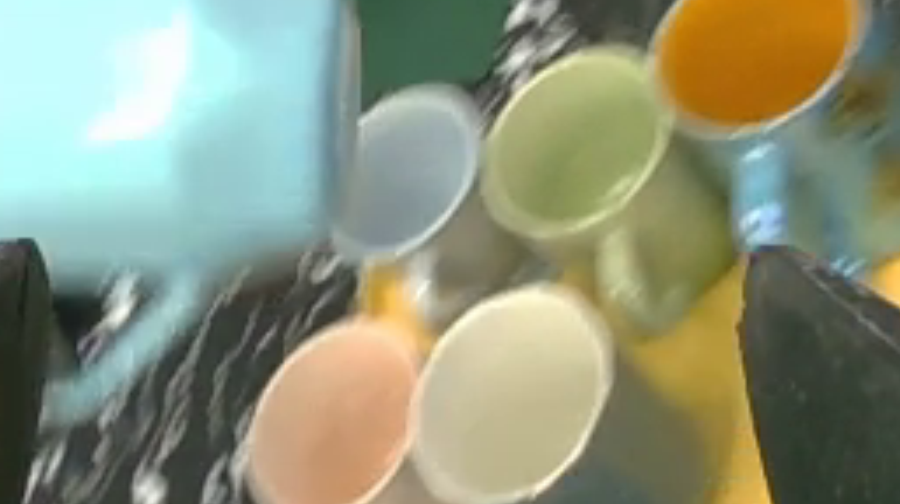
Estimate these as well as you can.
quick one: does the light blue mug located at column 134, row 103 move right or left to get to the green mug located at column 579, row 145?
right
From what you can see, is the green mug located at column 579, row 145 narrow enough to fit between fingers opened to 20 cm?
yes
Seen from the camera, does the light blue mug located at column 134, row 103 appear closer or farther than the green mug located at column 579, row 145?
closer
